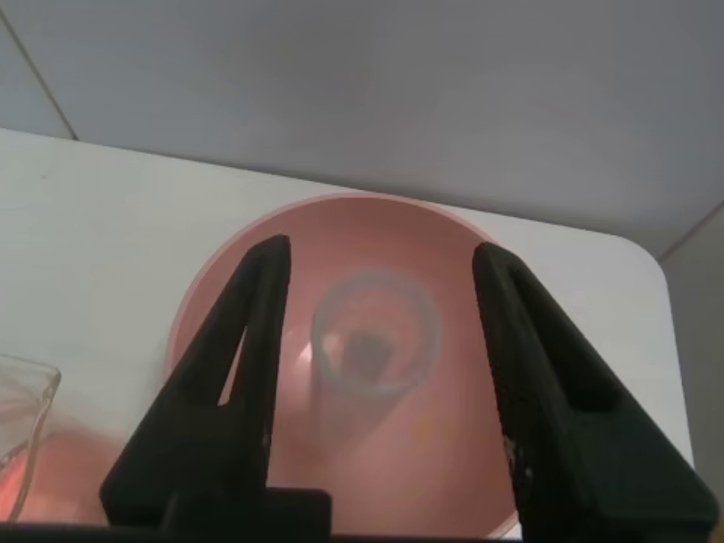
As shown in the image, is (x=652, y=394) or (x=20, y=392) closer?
(x=20, y=392)

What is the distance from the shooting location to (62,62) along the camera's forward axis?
0.872 ft

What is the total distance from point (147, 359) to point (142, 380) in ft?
0.038

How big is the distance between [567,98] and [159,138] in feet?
0.782

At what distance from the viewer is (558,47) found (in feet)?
0.717

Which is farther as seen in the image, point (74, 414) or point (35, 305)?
point (35, 305)

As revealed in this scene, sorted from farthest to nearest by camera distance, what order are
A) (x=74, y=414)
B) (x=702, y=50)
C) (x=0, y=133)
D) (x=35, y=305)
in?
(x=0, y=133) > (x=35, y=305) > (x=74, y=414) > (x=702, y=50)

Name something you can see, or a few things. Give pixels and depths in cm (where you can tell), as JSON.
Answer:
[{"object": "bowl", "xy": [359, 204], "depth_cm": 22.3}, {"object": "empty clear tube", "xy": [374, 340]}]

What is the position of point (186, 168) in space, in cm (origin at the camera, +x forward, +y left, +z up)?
(31.6, 11.5, 6.8)

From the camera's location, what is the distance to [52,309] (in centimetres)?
26.0

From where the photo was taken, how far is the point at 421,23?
21.8 cm

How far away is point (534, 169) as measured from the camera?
11.18 inches

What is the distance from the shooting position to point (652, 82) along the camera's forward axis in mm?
227

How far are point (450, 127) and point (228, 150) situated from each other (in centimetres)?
13.8

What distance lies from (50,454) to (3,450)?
23mm

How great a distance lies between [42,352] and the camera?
0.247m

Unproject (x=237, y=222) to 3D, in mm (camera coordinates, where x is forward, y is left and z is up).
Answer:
(297, 76, 30)

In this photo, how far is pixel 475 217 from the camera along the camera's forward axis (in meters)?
0.313
